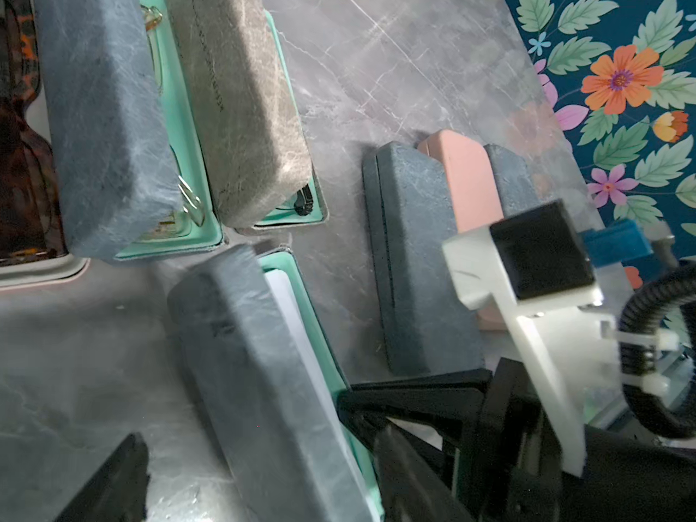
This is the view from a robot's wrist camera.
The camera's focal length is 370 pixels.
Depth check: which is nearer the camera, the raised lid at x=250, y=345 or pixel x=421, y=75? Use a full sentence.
Between the raised lid at x=250, y=345 and pixel x=421, y=75, the lens is nearest to the raised lid at x=250, y=345.

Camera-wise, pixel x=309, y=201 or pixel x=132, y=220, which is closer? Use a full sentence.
Between pixel x=309, y=201 and pixel x=132, y=220, the one closer to the camera is pixel x=132, y=220.

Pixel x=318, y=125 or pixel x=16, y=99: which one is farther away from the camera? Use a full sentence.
Between pixel x=318, y=125 and pixel x=16, y=99, the one lying at greater depth is pixel x=318, y=125.

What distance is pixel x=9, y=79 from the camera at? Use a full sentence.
The distance from the camera to pixel x=9, y=79 is 14 cm.

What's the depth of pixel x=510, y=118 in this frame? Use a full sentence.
Pixel x=510, y=118 appears at a camera distance of 52 cm.

